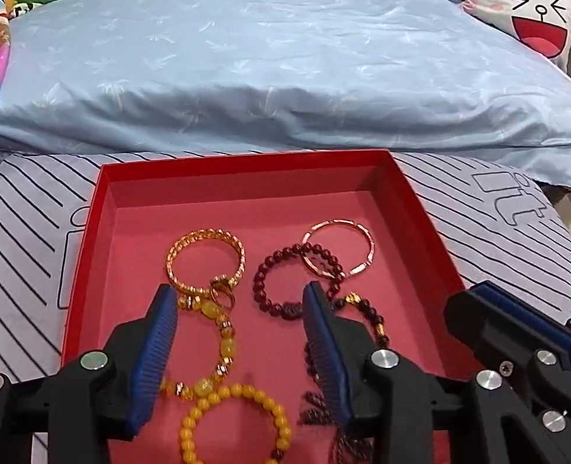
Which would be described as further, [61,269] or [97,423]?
[61,269]

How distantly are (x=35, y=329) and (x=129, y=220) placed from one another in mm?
119

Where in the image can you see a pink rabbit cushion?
[531,4]

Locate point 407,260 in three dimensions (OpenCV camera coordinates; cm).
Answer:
(9.8, 2.4, 27.8)

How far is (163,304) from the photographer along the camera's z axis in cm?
10.7

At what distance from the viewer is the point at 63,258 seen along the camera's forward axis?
250mm

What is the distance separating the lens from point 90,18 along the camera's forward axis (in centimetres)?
51.2

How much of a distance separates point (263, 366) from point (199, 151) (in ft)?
0.893

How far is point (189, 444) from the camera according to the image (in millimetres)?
176

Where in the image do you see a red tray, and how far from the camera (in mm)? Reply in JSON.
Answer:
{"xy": [423, 221], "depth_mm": 255}

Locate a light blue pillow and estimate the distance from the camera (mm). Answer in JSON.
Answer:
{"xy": [285, 68], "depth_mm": 411}

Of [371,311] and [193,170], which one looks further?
[193,170]

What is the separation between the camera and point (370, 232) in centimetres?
29.9

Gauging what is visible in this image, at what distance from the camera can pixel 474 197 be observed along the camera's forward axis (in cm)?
34.4

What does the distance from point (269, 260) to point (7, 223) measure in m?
0.243

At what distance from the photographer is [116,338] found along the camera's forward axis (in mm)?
87

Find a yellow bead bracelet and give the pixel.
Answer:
(235, 432)

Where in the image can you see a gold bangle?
(206, 262)

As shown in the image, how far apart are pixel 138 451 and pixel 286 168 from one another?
0.234m

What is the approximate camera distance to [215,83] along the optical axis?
373 millimetres

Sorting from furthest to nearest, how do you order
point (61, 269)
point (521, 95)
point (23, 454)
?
point (521, 95), point (61, 269), point (23, 454)

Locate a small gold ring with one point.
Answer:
[220,287]

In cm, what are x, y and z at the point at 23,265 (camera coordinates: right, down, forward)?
(-21.1, 3.3, 23.8)
